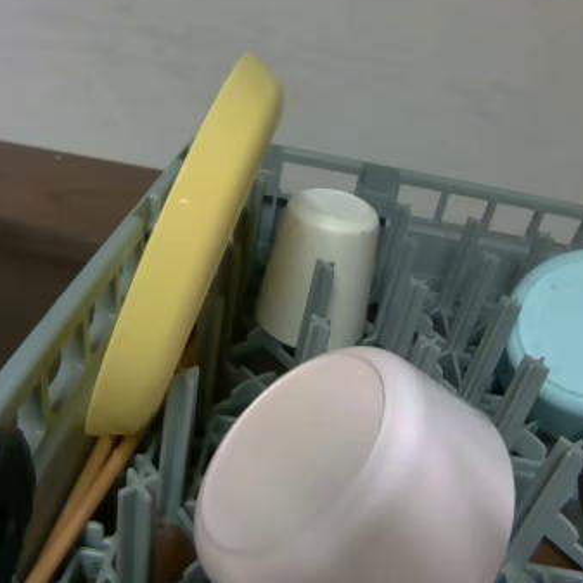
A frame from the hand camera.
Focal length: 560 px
In the wrist view, how should the gripper be shifted to sit in line with the chopsticks, in millimetres? A rough figure will do.
91 millimeters left, 115 millimeters down
Please report the left/right offset of the pink bowl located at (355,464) from the gripper. (Unit: millimetres) A rough figure will do.
17 millimeters right
Tell me how much farther the gripper must advance to line up with the pink bowl. (Unit: millimetres) A rough figure will do.
about 58 millimeters
Along the approach direction, how far is the chopsticks past the fingertips, in millimetres? A rough figure will do.
about 111 millimeters
